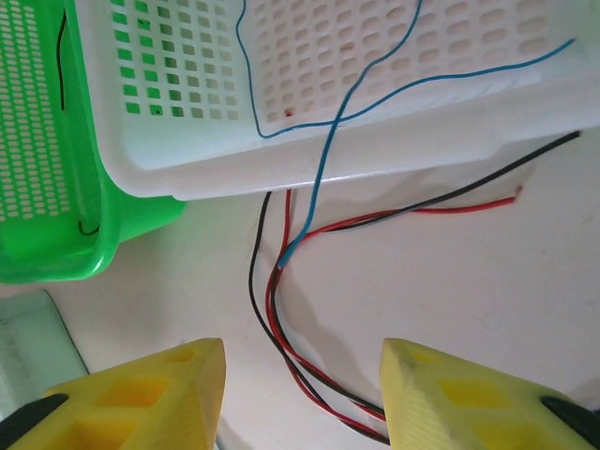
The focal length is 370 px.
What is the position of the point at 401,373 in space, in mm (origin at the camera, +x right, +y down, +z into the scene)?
(21, 30, 75)

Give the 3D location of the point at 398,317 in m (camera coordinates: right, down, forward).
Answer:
(0.064, 0.059, 0.233)

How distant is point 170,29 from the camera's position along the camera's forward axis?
0.233 metres

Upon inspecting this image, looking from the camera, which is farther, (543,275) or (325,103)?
(325,103)

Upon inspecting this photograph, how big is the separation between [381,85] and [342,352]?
0.584 feet

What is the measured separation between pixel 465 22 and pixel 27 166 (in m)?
0.441

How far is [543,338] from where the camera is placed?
190 millimetres

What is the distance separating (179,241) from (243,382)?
0.141m

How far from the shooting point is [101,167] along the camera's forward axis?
226 mm

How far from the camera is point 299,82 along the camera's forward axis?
247mm

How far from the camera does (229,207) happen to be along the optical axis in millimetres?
305

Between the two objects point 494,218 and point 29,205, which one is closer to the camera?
point 494,218

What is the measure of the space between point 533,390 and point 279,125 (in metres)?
0.226

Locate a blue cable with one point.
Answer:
(328, 141)

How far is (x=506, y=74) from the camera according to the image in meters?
0.180

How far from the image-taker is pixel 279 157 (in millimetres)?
142

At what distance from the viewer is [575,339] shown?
18.2 cm

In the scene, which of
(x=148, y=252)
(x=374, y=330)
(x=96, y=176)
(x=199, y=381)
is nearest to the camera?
(x=199, y=381)
